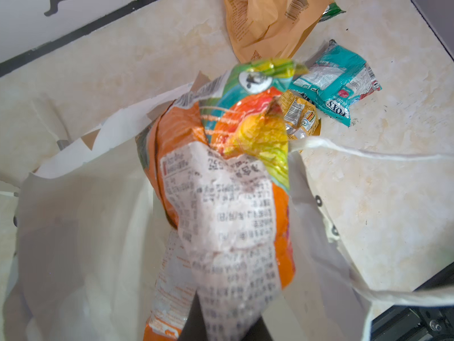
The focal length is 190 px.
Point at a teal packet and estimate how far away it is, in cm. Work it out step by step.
Pixel: (340, 81)
Edge pixels: (317, 107), (361, 57)
Size in pixels = √((361 − 317)² + (107 − 57)²) = 67 px
True size ≈ 12.2 cm
Distance = focal length × true size ÷ size in pixels = 190 × 12.2 ÷ 67 = 34.6 cm
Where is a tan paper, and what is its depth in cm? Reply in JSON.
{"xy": [270, 26], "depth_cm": 33.9}
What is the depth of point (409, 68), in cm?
39.2
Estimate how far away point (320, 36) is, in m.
0.399
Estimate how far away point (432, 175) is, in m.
0.364
